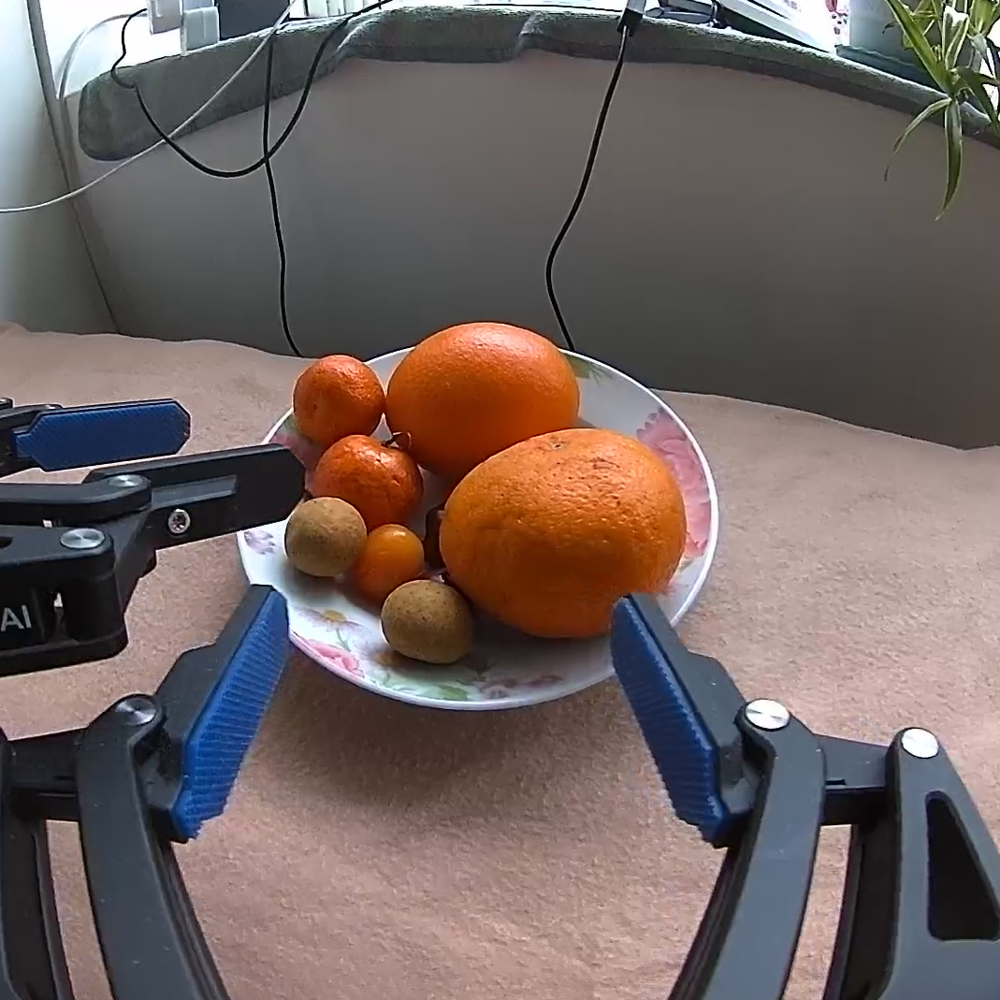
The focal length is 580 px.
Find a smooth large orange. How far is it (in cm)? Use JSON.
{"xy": [483, 396], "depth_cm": 20.5}
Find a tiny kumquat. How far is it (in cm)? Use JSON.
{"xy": [390, 561], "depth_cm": 18.9}
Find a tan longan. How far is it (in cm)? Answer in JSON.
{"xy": [325, 536], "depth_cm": 18.1}
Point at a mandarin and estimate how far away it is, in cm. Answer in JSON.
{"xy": [338, 398], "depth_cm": 21.8}
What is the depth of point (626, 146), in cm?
32.6
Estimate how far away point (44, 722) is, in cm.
16.4
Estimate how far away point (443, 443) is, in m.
0.212
